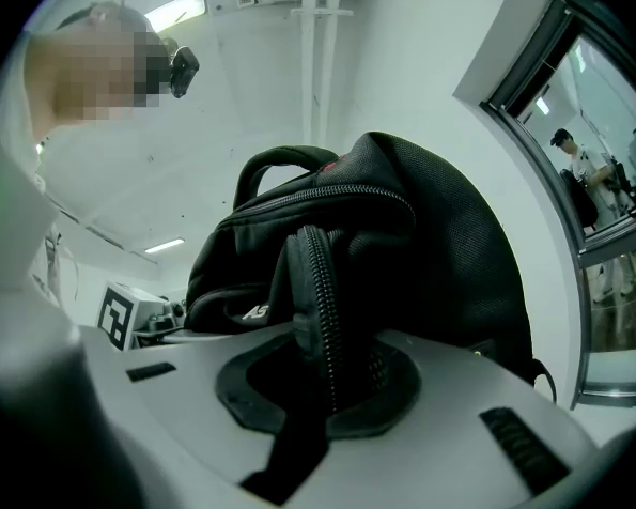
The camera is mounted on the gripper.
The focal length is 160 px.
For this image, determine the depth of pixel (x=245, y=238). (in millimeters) 128 millimeters
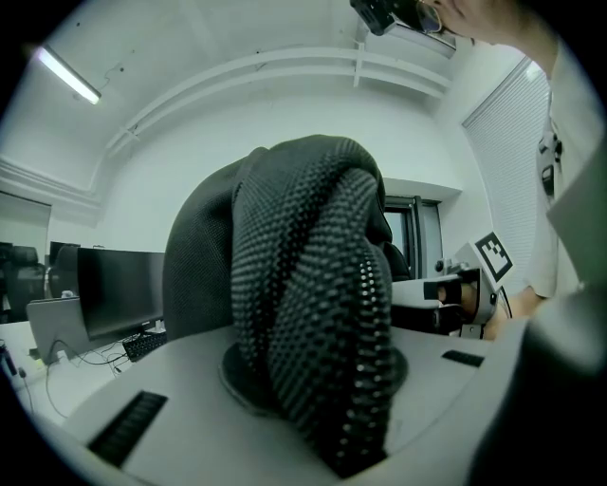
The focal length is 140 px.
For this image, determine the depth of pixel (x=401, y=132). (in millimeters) 992 millimeters
